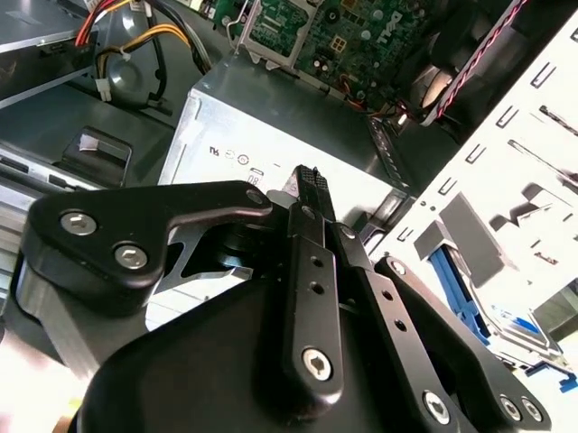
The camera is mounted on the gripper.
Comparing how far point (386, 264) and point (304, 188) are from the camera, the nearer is point (386, 264).
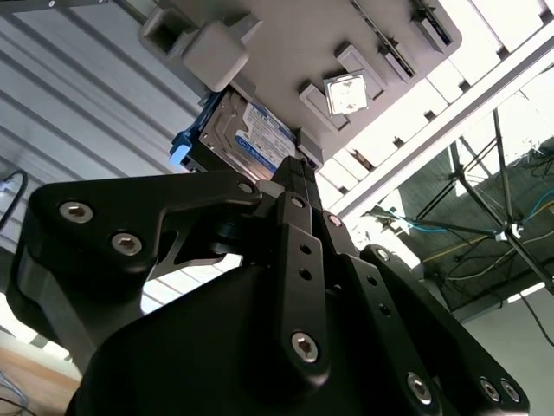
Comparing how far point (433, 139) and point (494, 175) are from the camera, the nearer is point (433, 139).
